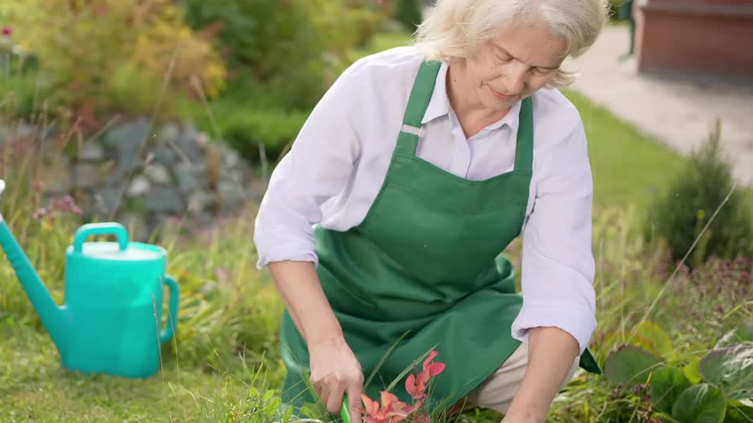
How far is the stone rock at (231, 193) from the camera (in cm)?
698.4
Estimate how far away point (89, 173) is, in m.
6.67
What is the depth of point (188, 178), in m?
7.03
